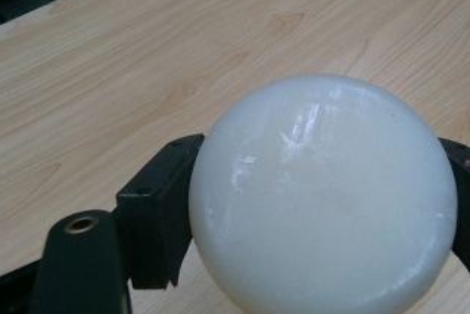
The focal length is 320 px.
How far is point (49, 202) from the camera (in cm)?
20.8
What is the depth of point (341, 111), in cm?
7.7
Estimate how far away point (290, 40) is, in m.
0.274
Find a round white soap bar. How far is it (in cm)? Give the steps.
Location: (323, 198)
Edge pixels: (190, 194), (454, 194)
Apparent size = 454 - 190 = 264 px
Real size: about 6.2 cm
Depth = focal length * real size / apparent size = 320 * 6.2 / 264 = 7.5 cm
